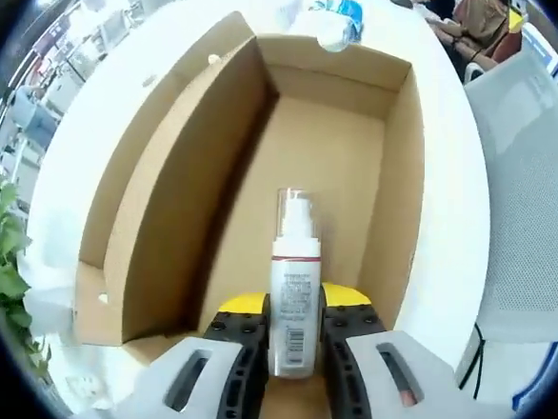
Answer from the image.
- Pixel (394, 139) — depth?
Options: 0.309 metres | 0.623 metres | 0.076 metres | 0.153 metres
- 0.153 metres
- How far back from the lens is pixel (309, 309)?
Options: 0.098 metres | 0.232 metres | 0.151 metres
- 0.098 metres
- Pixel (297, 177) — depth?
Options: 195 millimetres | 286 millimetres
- 195 millimetres
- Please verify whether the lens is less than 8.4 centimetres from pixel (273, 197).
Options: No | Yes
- No
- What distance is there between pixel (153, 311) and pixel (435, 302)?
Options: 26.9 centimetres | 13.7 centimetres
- 26.9 centimetres
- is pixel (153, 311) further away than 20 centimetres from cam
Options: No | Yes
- No
